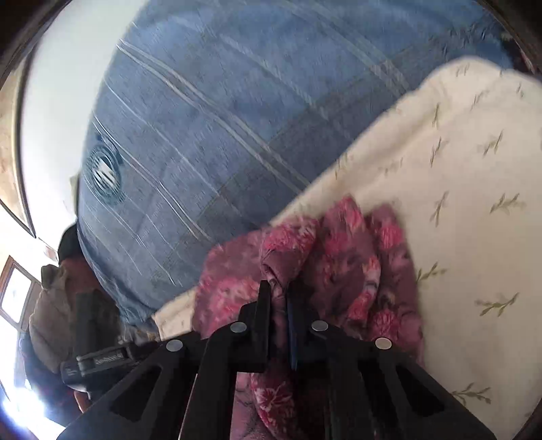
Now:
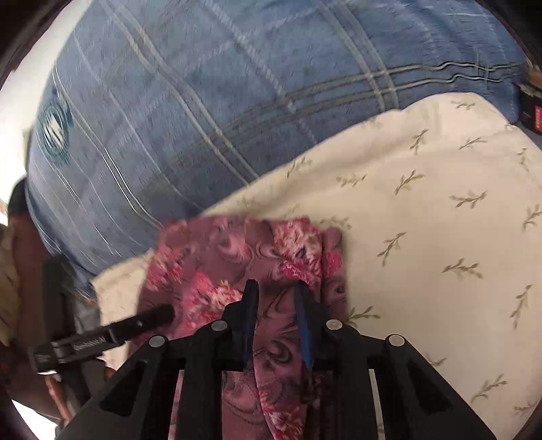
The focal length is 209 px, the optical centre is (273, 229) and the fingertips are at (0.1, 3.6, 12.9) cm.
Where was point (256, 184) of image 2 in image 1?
[309, 190]
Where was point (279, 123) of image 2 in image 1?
[317, 129]
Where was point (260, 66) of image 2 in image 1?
[288, 84]
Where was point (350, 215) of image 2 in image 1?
[399, 194]
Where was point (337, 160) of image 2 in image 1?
[375, 151]
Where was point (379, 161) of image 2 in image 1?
[411, 143]
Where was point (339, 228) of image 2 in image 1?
[390, 205]
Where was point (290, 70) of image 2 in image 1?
[313, 81]
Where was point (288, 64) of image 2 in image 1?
[309, 76]
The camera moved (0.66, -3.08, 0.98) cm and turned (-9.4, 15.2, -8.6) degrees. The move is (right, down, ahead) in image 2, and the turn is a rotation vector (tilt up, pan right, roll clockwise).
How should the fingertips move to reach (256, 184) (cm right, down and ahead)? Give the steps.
In image 1: (309, 190)
Lens distortion: small
With the camera's turn undone = (309, 190) rotated by (9.4, -15.2, 8.6) degrees = (262, 156)
Shift in y = 156 - 184 = -28 px
Pixels from centre = 156 - 229 = -73 px
Depth = (focal length × move down - pixels from centre × move ahead) / shift = (209 × (-3.08) - (-73) × 0.98) / (-28) = (-643.72 - (-71.54)) / (-28) = -572.18 / (-28) = 20.4 cm
Right of the camera ≈ -1.7 cm
Down from the camera ≈ -4.6 cm
Offset = (right, down, depth) - fingertips = (-1.7, -4.6, 20.4) - (0.1, 3.6, 12.9) = (-1.8, -8.2, 7.5) cm
Is that point where the fingertips would close? no
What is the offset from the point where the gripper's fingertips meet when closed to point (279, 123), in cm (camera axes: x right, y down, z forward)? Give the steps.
In image 1: (317, 129)
Lens distortion: significant, but it mostly cancels in the depth
With the camera's turn undone = (317, 129) rotated by (9.4, -15.2, 8.6) degrees = (280, 91)
Shift in y = 91 - 123 = -32 px
Pixels from centre = 91 - 229 = -138 px
Depth = (focal length × move down - pixels from centre × move ahead) / shift = (209 × (-3.08) - (-138) × 0.98) / (-32) = (-643.72 - (-135.24)) / (-32) = -508.48 / (-32) = 15.9 cm
Right of the camera ≈ 0.5 cm
Down from the camera ≈ -8.9 cm
Offset = (right, down, depth) - fingertips = (0.5, -8.9, 15.9) - (0.1, 3.6, 12.9) = (0.4, -12.5, 3.0) cm
Is that point where the fingertips would close? no
